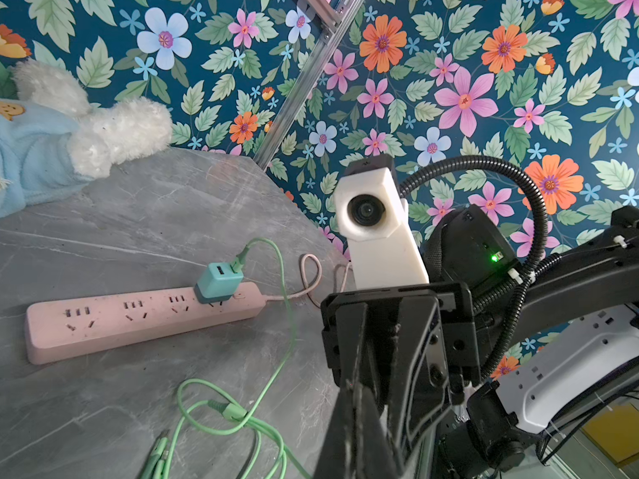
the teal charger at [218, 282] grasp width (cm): 4.5
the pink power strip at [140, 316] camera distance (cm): 28.8
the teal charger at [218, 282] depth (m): 0.331
